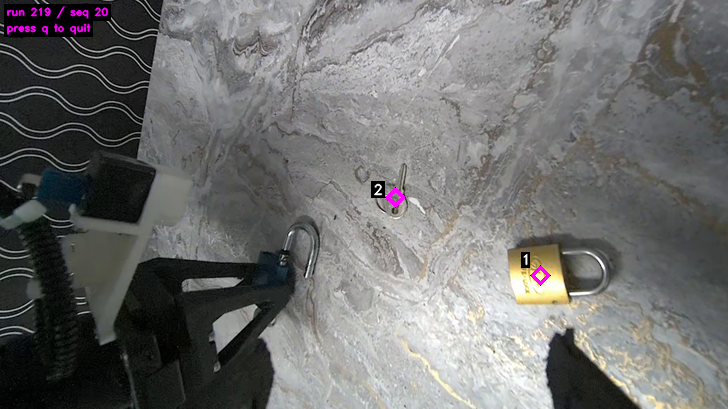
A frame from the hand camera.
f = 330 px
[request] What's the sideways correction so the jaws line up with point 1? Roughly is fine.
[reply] right: 6 centimeters
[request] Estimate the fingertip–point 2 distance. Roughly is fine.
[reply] 12 centimeters
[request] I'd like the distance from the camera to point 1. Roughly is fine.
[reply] 15 centimeters
